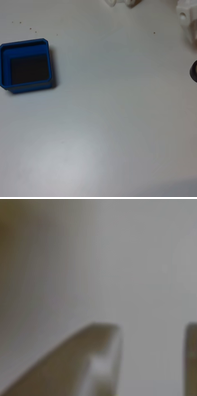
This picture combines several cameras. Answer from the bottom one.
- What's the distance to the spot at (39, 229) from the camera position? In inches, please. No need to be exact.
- Estimated at 6 in.
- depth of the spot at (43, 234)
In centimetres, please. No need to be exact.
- Estimated at 16 cm.
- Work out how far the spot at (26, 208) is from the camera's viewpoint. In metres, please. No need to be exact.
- Roughly 0.16 m.
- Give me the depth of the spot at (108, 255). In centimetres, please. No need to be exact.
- Approximately 16 cm.
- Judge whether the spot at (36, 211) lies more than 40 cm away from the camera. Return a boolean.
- False
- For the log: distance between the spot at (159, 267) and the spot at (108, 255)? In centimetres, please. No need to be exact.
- I get 4 cm.
